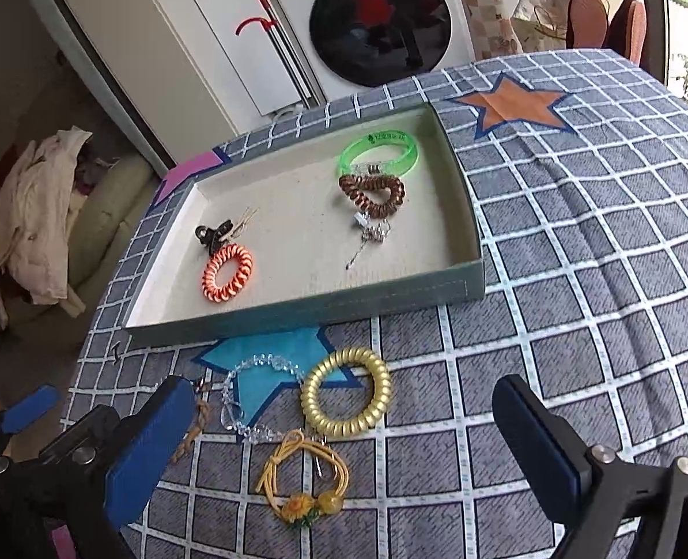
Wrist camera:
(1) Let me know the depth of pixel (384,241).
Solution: The camera is 10.3 inches from pixel (384,241).
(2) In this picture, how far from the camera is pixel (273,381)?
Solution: Estimated at 8.8 inches.
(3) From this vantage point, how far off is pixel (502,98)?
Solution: Somewhere near 13.1 inches.
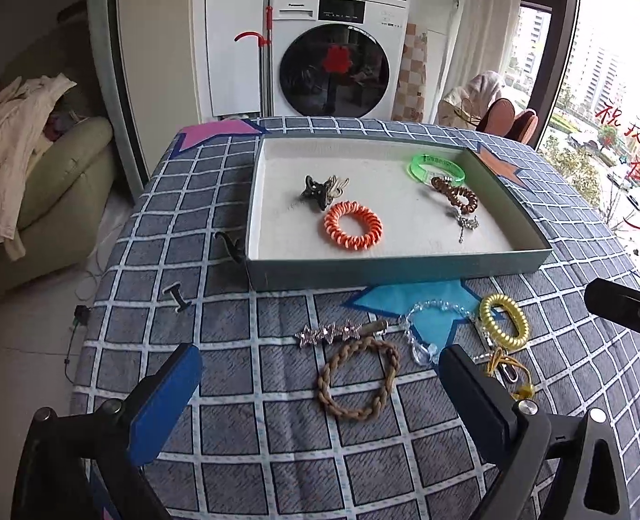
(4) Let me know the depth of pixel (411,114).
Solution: The camera is 52.1 inches from pixel (411,114).
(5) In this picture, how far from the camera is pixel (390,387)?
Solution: Estimated at 6.5 inches.
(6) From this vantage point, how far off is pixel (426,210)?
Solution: Somewhere near 11.5 inches.
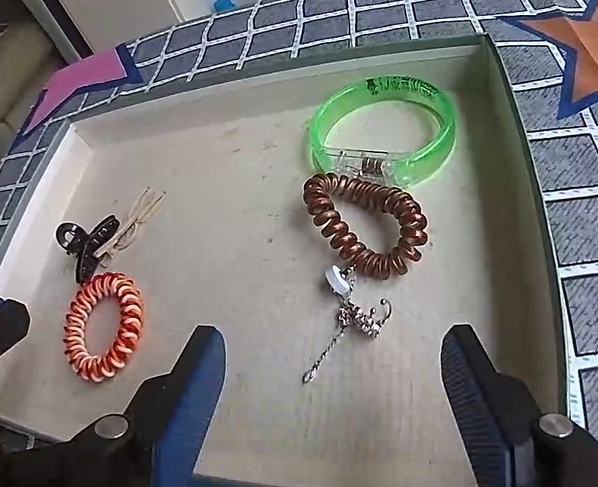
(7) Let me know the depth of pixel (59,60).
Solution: The camera is 41.1 inches from pixel (59,60).
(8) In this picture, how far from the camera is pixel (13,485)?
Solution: Estimated at 2.6 inches.
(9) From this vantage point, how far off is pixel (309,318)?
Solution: Somewhere near 7.6 inches.
